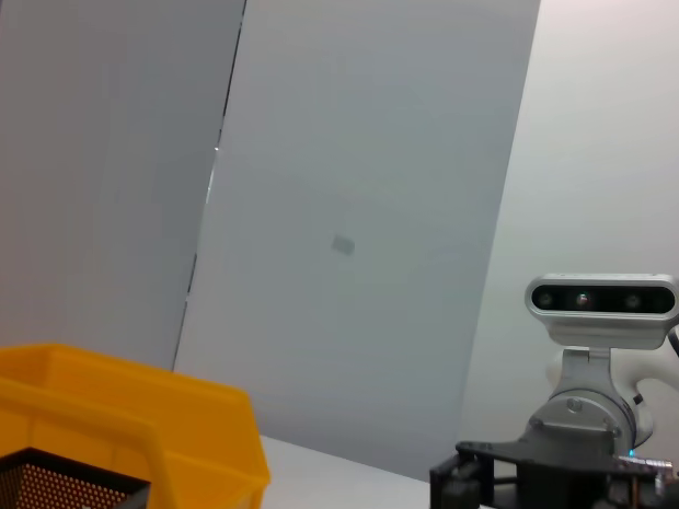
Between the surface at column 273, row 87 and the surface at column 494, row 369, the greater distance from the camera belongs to the surface at column 494, row 369.
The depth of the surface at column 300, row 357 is 91.1 cm.
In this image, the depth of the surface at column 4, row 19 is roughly 54.4 cm.
